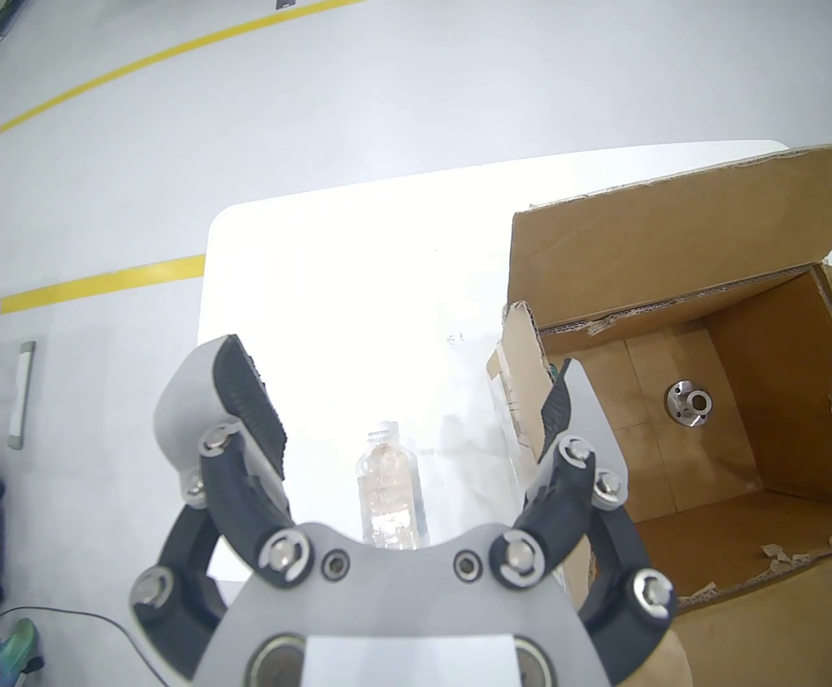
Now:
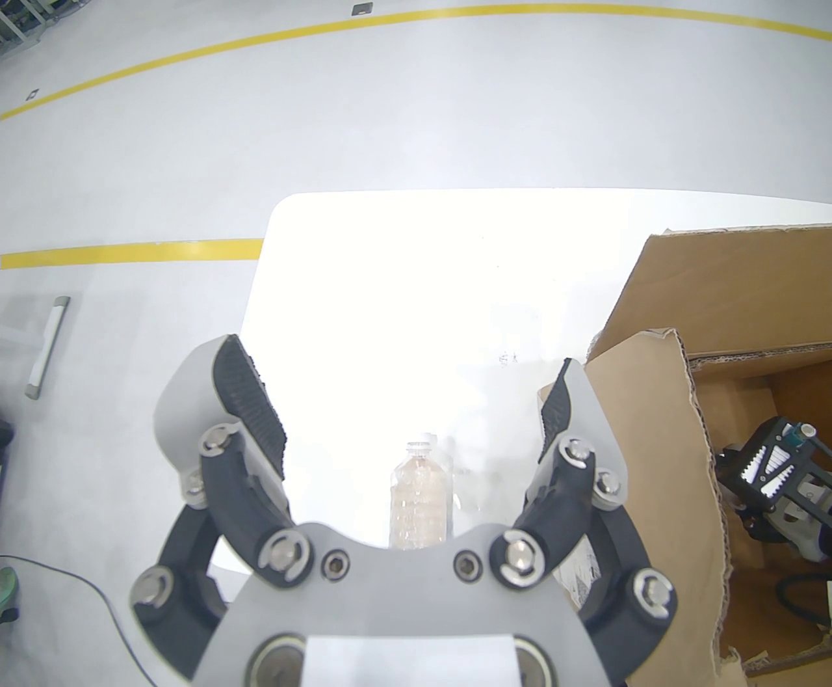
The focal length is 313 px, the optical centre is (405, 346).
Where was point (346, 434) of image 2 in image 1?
[312, 435]
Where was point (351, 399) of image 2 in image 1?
[311, 400]
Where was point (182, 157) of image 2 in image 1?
[124, 181]
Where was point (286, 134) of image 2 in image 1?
[226, 142]
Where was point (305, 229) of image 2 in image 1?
[244, 241]
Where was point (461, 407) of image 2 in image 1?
[416, 391]
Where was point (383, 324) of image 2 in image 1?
[332, 323]
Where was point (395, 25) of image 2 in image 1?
[321, 14]
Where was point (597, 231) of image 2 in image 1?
[526, 202]
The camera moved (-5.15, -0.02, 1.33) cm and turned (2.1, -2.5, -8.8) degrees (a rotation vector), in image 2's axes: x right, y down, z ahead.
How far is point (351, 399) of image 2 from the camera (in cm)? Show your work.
Match in image 1: (311, 400)
Lens distortion: small
With the camera's turn undone = (311, 400) rotated by (-2.1, 2.5, 8.8) degrees = (317, 397)
Disparity in x = 317 − 351 = -34 px
Pixels from centre = 317 − 405 = -88 px
Depth = (focal length × move right − pixels from centre × move ahead) ÷ disparity = (313 × (-5.15) − (-88) × 1.33) ÷ (-34) = (-1611.95 − (-117.04)) ÷ (-34) = -1494.91 ÷ (-34) = 44.0 cm
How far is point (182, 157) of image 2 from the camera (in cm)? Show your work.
Match in image 1: (124, 181)
Lens distortion: too large to triangulate
Depth by eye ≈ 148.1 cm
